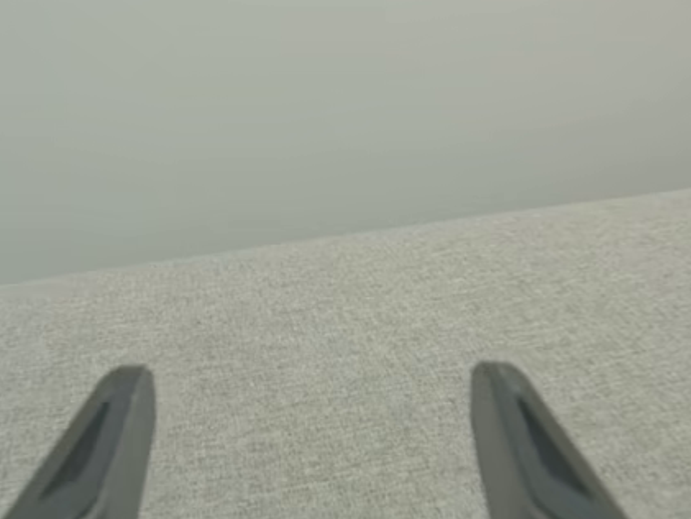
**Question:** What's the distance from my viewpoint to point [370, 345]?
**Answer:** ~27.4cm

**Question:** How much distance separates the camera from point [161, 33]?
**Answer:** ~52.1cm

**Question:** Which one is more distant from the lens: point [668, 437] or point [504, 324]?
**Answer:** Point [504, 324]

